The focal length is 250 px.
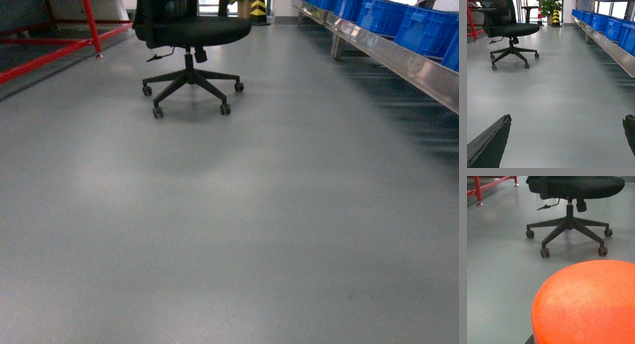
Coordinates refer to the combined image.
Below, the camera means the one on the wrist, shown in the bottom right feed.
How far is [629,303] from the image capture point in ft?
0.210

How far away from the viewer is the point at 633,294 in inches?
2.59

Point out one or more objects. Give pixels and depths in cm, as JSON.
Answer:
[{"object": "orange capacitor", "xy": [615, 337], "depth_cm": 5.8}]

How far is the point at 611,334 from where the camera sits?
59 millimetres

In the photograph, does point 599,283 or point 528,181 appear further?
point 528,181

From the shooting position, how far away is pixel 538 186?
1492mm

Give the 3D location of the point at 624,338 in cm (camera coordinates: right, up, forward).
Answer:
(1.8, -1.9, 5.8)

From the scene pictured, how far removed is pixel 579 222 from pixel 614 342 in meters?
1.672

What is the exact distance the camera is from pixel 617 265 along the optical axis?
7.4cm

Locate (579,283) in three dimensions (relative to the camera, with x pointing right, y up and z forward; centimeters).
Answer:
(0.8, -0.7, 7.1)

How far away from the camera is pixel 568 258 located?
1537 mm

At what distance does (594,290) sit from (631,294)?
10 millimetres

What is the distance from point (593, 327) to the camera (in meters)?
0.060

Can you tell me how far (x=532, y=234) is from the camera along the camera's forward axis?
6.118ft

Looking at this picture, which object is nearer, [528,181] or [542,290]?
[542,290]
